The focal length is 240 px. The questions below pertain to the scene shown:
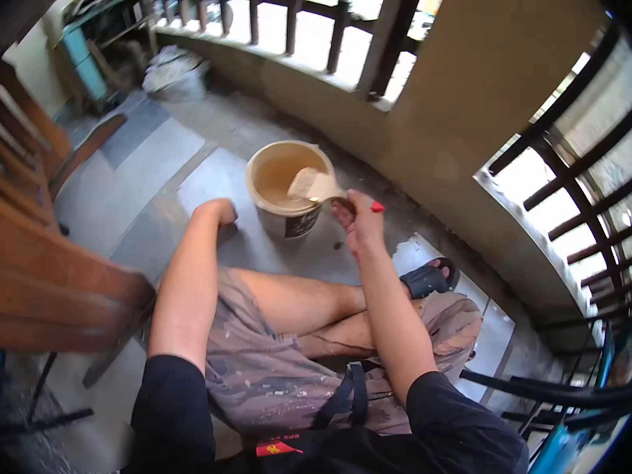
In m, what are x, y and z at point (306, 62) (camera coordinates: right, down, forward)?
(-0.025, -0.546, 0.619)

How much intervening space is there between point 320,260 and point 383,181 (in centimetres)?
35.4

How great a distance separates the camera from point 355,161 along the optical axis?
77.5 centimetres

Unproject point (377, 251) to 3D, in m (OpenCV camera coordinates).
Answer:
(0.106, 0.025, 0.408)

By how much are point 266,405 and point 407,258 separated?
52.9 centimetres

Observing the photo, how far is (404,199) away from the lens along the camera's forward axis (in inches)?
30.36

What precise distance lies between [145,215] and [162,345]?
52.9 cm

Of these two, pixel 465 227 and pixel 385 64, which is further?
pixel 465 227

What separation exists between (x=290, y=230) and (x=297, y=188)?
132mm

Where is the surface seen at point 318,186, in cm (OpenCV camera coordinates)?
(0.4, -9.8, 46.7)

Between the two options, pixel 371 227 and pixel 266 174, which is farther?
pixel 266 174

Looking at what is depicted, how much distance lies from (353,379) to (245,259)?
393mm

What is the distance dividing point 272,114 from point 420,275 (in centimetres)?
71.9

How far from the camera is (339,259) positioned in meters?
0.635

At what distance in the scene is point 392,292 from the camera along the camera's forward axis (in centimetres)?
38.7

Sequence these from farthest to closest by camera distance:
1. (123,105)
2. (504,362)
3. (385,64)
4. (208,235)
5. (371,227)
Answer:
(123,105)
(504,362)
(385,64)
(371,227)
(208,235)

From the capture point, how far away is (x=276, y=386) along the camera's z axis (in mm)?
340

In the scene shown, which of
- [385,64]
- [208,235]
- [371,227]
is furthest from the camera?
[385,64]

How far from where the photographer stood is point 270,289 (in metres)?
0.410

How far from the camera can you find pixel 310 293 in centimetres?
44.7

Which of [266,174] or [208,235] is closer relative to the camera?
[208,235]

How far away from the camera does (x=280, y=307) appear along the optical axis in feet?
1.316

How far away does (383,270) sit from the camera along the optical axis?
0.398 m
